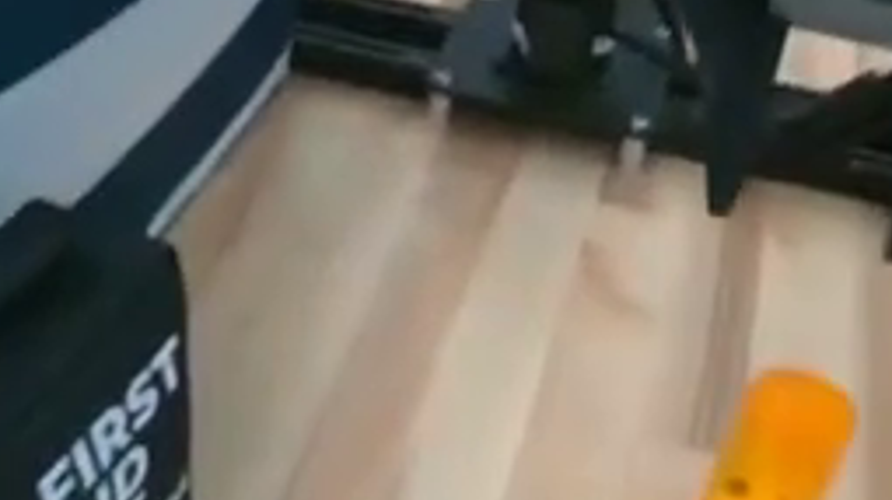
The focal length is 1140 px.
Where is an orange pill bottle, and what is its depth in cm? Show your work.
Position in the image: (792, 431)
Edges: (722, 445), (827, 492)
Span in pixels = sqrt((827 - 722)^2 + (492 - 445)^2) = 115 px
Actual span ≈ 4.3 cm
Distance from the camera = focal length * actual span / span in pixels = 1140 * 4.3 / 115 = 42.6 cm
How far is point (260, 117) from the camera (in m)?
0.632
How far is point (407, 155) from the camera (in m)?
0.617
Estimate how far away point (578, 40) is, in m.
0.606
